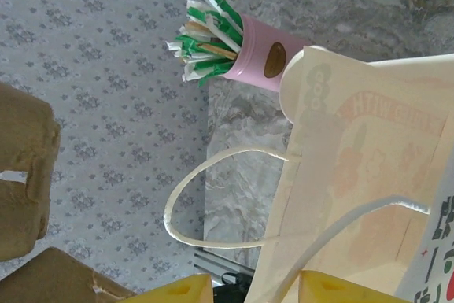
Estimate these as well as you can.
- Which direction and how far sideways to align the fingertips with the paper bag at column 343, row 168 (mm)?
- right by 61 mm
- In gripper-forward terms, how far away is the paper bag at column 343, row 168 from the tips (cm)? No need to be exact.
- 12 cm
